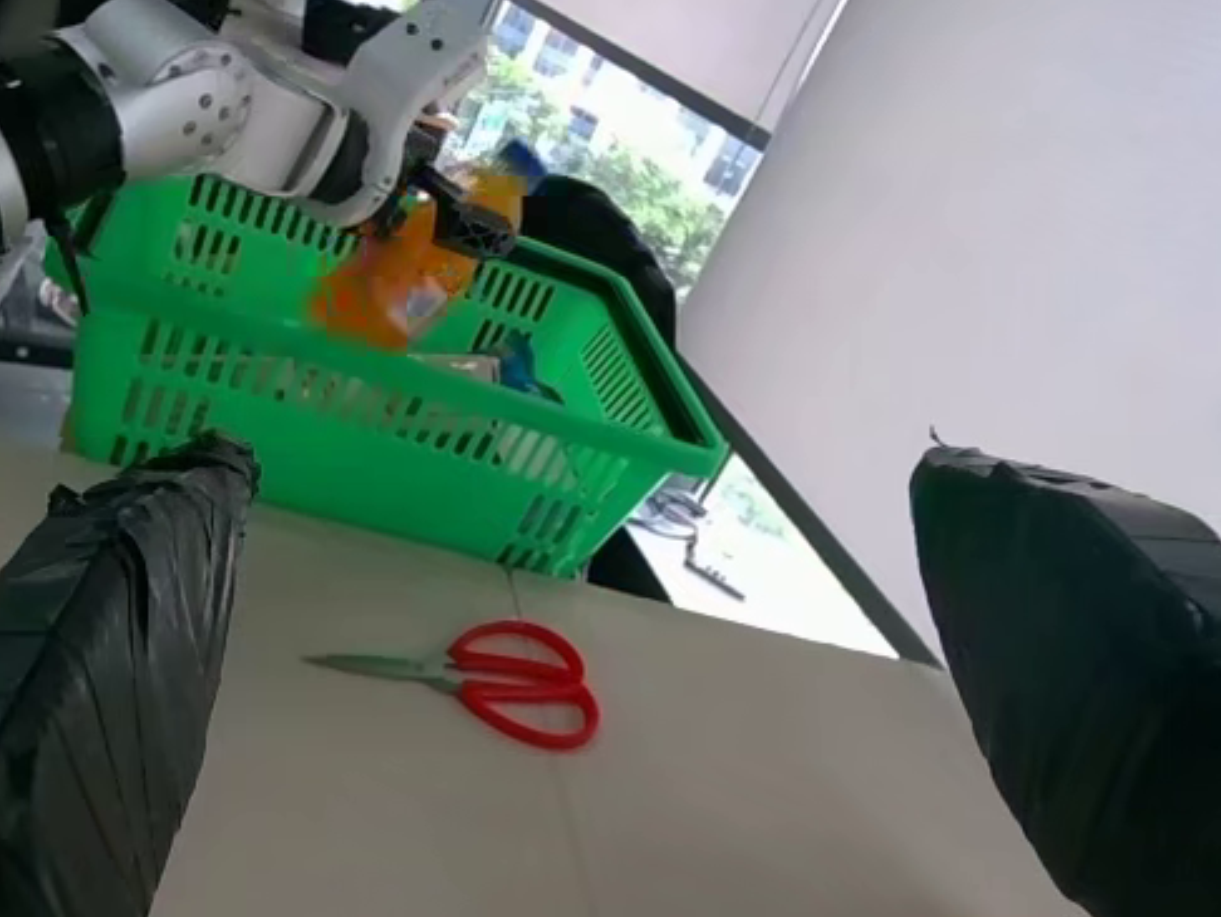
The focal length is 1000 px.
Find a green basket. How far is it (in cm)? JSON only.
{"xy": [395, 445], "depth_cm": 56.2}
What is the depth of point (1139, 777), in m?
0.07
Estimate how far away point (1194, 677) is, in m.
0.06
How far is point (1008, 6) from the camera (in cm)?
100.9
